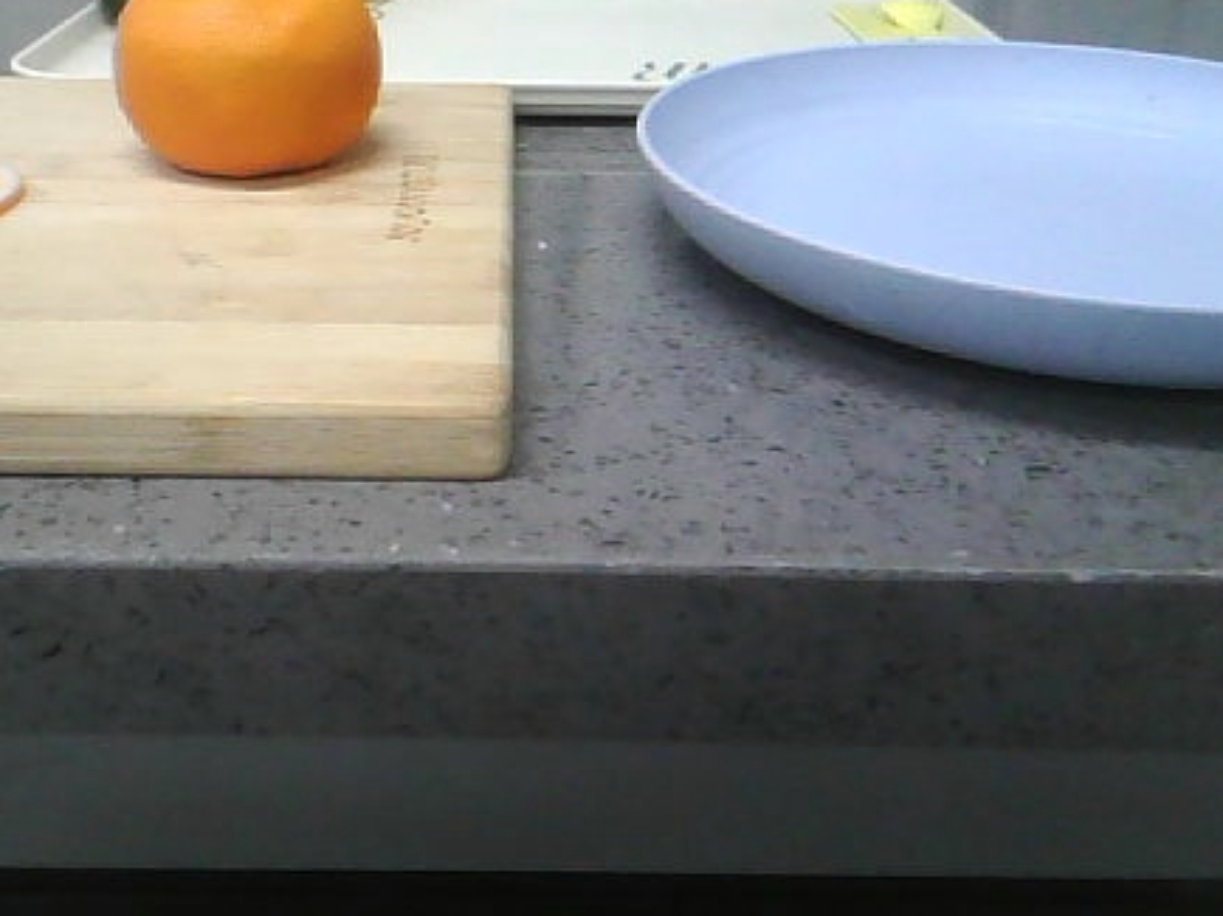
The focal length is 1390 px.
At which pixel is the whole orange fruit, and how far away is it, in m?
(232, 63), 0.356 m
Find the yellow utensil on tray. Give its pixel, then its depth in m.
(897, 18), 0.604 m
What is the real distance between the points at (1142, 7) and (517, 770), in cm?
75.0
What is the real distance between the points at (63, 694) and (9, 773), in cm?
4.6
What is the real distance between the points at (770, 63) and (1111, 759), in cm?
24.3
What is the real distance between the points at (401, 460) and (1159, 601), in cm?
13.8
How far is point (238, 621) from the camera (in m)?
0.249
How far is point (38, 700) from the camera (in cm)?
25.6
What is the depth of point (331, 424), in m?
0.263
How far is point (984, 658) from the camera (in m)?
0.250
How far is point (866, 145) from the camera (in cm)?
44.6
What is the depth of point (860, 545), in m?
0.246
